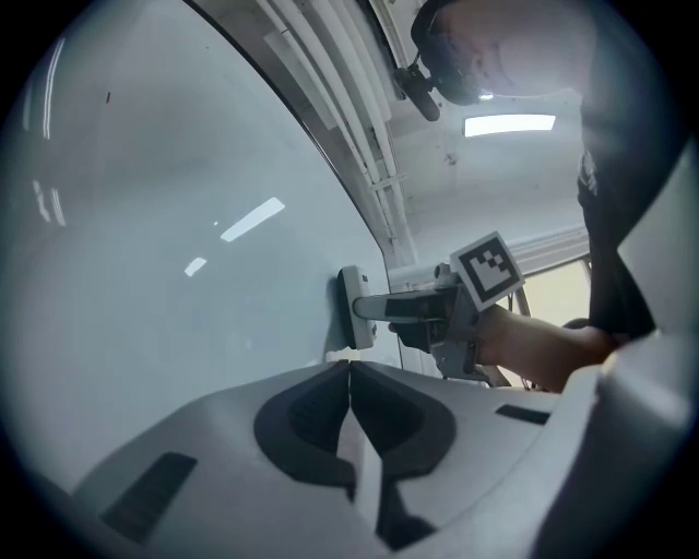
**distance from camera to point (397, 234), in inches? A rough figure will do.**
Point (397, 234) sits about 94 in away.

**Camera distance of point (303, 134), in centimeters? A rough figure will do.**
Roughly 24 cm from the viewpoint.

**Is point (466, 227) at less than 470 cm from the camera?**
Yes

